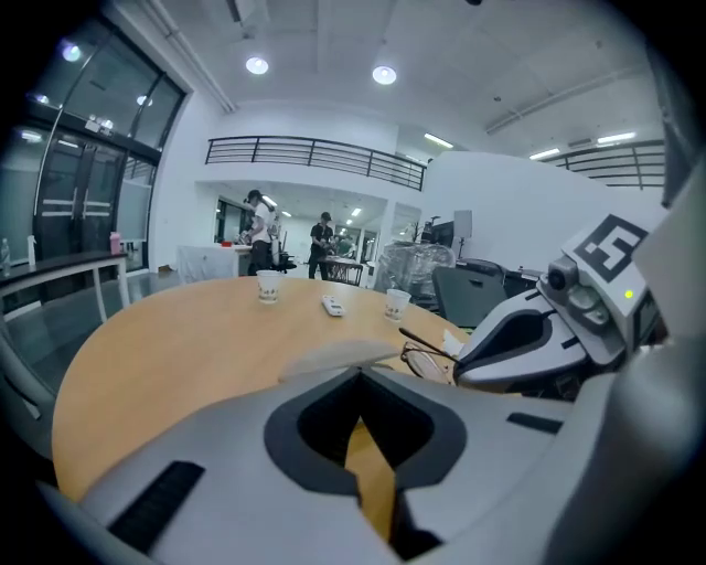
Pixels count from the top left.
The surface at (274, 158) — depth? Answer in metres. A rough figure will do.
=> ~3.18 m.
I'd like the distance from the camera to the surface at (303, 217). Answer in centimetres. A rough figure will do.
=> ~516 cm.
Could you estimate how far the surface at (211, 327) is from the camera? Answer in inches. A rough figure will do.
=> ~11 in.
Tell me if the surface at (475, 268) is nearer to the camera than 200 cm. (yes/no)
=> Yes.
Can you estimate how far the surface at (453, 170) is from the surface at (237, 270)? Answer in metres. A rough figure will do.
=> ~3.99 m.
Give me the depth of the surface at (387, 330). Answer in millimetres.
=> ~436 mm.
